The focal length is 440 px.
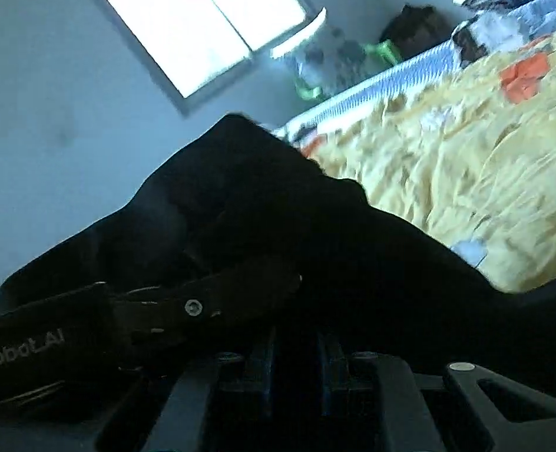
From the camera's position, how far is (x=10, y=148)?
6.154 ft

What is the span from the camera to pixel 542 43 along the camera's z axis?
545 mm

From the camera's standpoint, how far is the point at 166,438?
6.1 cm

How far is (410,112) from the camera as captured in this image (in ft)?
2.32

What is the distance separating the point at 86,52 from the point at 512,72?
7.010 feet

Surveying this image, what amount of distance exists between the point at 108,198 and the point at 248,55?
3.667 ft

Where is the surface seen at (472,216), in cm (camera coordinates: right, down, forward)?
(15.2, -0.8, 32.2)

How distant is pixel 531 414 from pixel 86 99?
232.9 centimetres

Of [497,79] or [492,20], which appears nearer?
[497,79]

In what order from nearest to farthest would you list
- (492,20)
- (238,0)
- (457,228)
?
(457,228) → (492,20) → (238,0)

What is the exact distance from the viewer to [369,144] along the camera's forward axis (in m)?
0.69

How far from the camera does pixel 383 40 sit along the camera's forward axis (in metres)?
2.59

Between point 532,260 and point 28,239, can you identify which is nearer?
point 532,260

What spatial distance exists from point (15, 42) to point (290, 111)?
159.4cm

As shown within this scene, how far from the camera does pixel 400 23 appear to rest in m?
2.55

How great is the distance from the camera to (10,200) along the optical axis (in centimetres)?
187.5

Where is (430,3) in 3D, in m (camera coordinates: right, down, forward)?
(0.989, -1.478, 2.511)

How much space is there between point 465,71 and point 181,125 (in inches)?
69.59

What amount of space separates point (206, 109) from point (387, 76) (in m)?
1.25

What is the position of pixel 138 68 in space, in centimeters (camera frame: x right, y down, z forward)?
(-74.4, -83.6, 214.7)

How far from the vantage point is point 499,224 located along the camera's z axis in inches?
11.27

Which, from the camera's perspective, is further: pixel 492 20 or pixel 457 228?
pixel 492 20

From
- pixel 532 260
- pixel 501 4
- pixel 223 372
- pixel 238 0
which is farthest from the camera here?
pixel 238 0
